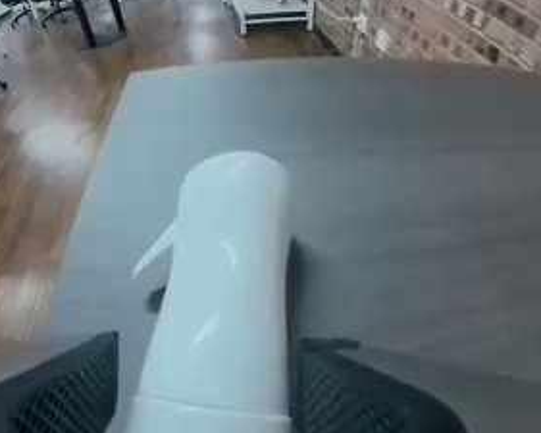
Distance of the surface at (47, 151) from the lens?
(A) 23 inches
(B) 11 inches
(C) 5 inches
(D) 48 inches
Answer: D
Distance of the surface at (387, 77) from the lens?
(A) 10 inches
(B) 6 inches
(C) 19 inches
(D) 34 inches
Answer: A
Distance of the surface at (35, 266) from the lens?
(A) 72 inches
(B) 8 inches
(C) 16 inches
(D) 34 inches
Answer: D
Distance of the surface at (91, 303) from the lens?
(A) 8 inches
(B) 13 inches
(C) 20 inches
(D) 5 inches
Answer: D
